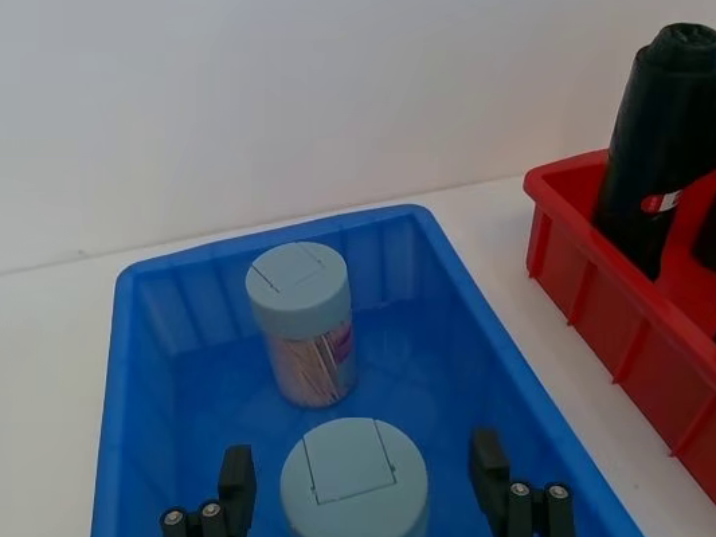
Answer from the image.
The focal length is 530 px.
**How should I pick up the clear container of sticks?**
Grip it gently around its sides and keep it upright so the sticks don't spill if the lid opens.

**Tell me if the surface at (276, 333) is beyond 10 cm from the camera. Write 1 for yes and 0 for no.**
1

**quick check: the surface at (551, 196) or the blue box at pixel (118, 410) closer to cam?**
the blue box at pixel (118, 410)

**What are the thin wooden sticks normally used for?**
Picking food from between teeth

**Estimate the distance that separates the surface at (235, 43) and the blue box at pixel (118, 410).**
about 23.7 cm

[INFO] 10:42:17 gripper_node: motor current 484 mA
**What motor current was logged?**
The logged motor current was 484 mA.

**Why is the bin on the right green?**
The bin on the right is red, not green.

